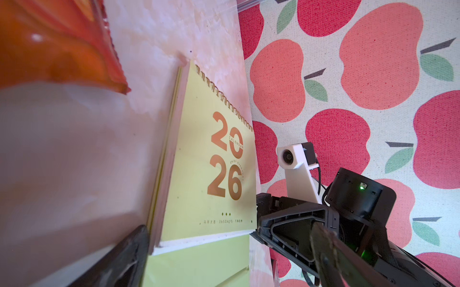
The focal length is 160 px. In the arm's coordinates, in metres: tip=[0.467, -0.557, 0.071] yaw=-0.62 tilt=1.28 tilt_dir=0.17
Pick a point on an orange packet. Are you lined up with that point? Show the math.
Orange packet: pixel (57, 42)
Going straight down, the gripper lands at: (188, 227)
Offset right in the picture ≈ -0.083 m
Offset up in the picture ≈ 0.059 m
Picture right, in the arm's axes = (cos(yaw), sin(yaw)) = (cos(-0.62), sin(-0.62)) = (0.814, -0.581)
Picture up, in the arm's axes = (-sin(yaw), cos(yaw)) = (0.581, 0.814)
Move = offset right × picture right + offset up × picture up = -0.083 × (0.814, -0.581) + 0.059 × (0.581, 0.814) = (-0.033, 0.096) m
New position = tip + move = (0.467, -0.557) + (-0.033, 0.096) = (0.434, -0.461) m
Distance to move = √((-0.033)² + 0.096²) = 0.102 m
Lined up (within 0.02 m)? 0.102 ≥ 0.02, so no
